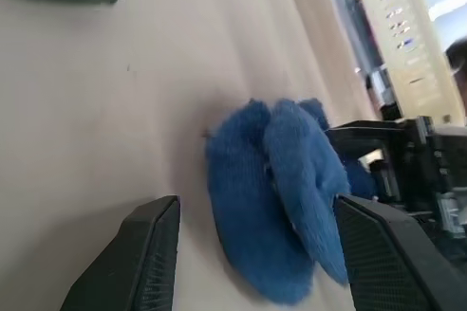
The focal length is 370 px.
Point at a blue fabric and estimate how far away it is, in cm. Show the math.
Pixel: (261, 244)
Edge pixels: (228, 118), (281, 303)
Size in the image = √((281 - 228)² + (303 - 118)²) = 192 px
Physical size ≈ 7.1 cm
Depth = focal length · physical size / size in the image = 370 · 7.1 / 192 = 13.7 cm
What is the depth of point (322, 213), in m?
0.128
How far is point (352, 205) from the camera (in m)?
0.094
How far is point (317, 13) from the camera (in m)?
0.418
